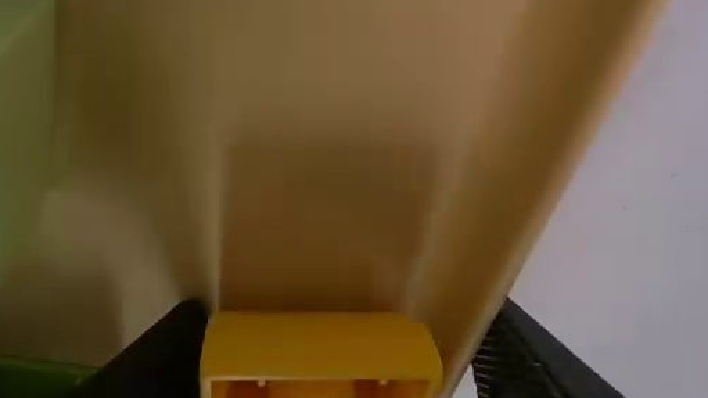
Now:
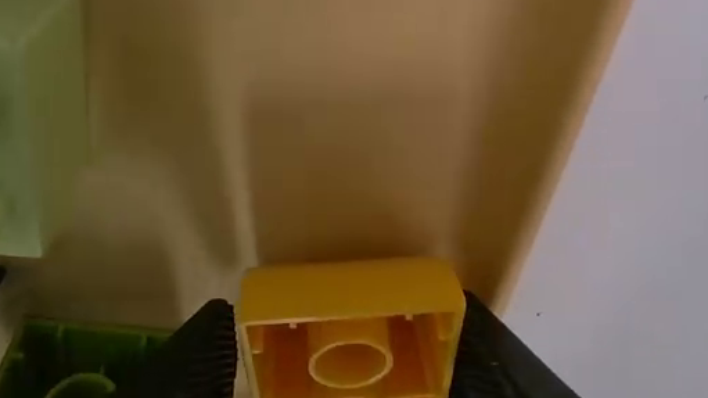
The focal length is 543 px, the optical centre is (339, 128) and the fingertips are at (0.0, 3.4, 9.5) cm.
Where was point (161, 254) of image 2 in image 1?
[114, 290]
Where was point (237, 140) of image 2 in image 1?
[213, 182]
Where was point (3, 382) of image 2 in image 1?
out of view
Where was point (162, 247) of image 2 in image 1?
[117, 284]
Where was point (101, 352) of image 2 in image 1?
[28, 391]
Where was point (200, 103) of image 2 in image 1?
[176, 139]
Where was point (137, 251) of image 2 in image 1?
[88, 287]
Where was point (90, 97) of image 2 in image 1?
[56, 121]
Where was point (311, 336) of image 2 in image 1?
[275, 393]
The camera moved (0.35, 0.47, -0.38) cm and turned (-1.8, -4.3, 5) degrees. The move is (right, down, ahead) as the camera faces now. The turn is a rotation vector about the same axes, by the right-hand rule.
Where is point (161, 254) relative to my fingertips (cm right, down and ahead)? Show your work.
Match in image 1: (114, 290)
Lens distortion: small
Corrected for the turn = (114, 290) rotated by (1.8, 4.3, -5) degrees = (176, 284)
Disparity in y = 284 − 254 = 30 px
Pixels from centre = 284 − 128 = 156 px
Depth = (focal length × move down − pixels from centre × move ahead) ÷ disparity = (543 × 0.47 − 156 × (-0.38)) ÷ 30 = (255.21 − (-59.28)) ÷ 30 = 314.49 ÷ 30 = 10.5 cm
Right of the camera = (x − centre x) × depth ÷ focal length = (161 − 339) × 10.5 ÷ 543 = -3.4 cm
Down from the camera = (y − centre y) × depth ÷ focal length = (254 − 128) × 10.5 ÷ 543 = 2.4 cm
From the fingertips = (right, down, depth) − fingertips = (-3.4, 2.4, 10.5) − (0.0, 3.4, 9.5) = (-3.4, -1.0, 1.0) cm
Would closing now pinch that exact spot? maybe
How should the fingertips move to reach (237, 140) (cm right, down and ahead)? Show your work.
Match in image 1: (213, 182)
Lens distortion: small
Corrected for the turn = (213, 182) rotated by (1.8, 4.3, -5) degrees = (260, 173)
Disparity in y = 173 − 140 = 33 px
Pixels from centre = 173 − 128 = 45 px
Depth = (focal length × move down − pixels from centre × move ahead) ÷ disparity = (543 × 0.47 − 45 × (-0.38)) ÷ 33 = (255.21 − (-17.1)) ÷ 33 = 272.31 ÷ 33 = 8.3 cm
Right of the camera = (x − centre x) × depth ÷ focal length = (237 − 339) × 8.3 ÷ 543 = -1.6 cm
Down from the camera = (y − centre y) × depth ÷ focal length = (140 − 128) × 8.3 ÷ 543 = 0.2 cm
From the fingertips = (right, down, depth) − fingertips = (-1.6, 0.2, 8.3) − (0.0, 3.4, 9.5) = (-1.6, -3.2, -1.2) cm
Would closing now pinch that exact spot? no
